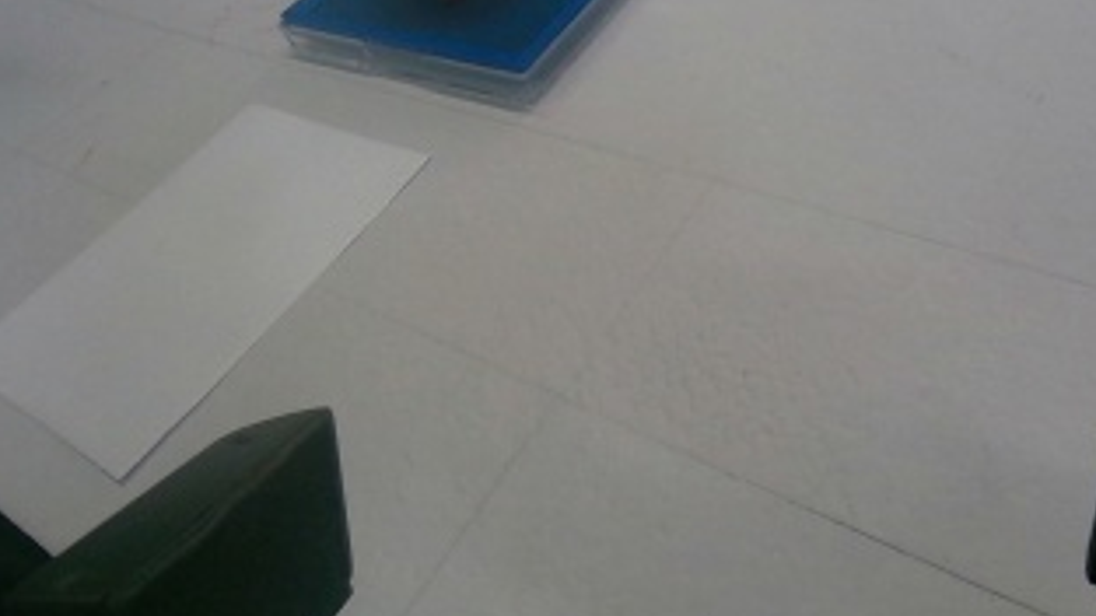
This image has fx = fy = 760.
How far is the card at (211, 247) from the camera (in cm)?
26.9
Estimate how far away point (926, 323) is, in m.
0.207
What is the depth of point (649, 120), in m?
0.273
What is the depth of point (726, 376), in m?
0.209
